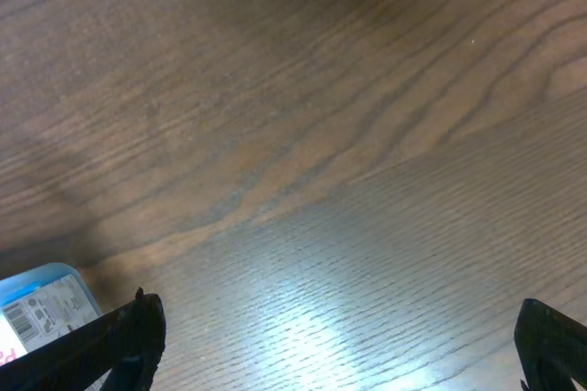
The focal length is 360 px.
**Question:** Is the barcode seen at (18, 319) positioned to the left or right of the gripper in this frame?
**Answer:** Left

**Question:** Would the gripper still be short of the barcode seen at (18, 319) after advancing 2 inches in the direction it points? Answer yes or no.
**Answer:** Yes

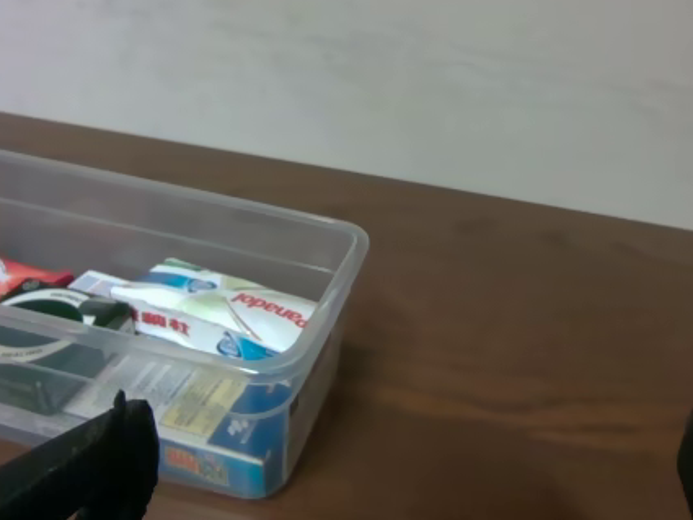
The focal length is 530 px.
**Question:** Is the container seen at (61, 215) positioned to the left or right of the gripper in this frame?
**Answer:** Left

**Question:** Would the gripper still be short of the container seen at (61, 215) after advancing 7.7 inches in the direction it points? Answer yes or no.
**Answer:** Yes

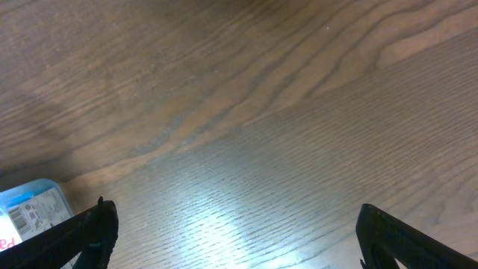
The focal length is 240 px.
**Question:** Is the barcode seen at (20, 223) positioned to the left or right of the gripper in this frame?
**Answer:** Left

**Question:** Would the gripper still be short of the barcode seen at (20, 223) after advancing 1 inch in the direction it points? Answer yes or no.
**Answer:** Yes

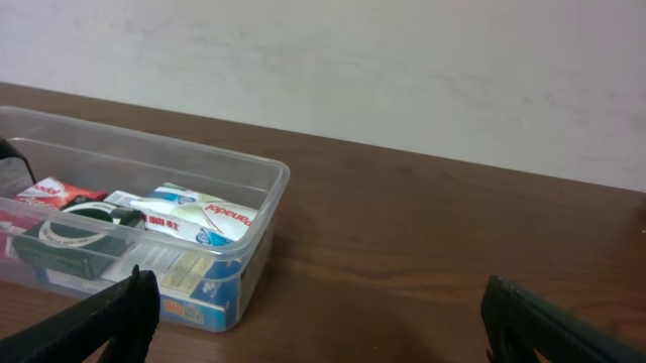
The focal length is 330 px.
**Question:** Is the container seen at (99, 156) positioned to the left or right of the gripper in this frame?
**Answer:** Left

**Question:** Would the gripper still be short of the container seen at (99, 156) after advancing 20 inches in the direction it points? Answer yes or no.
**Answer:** No

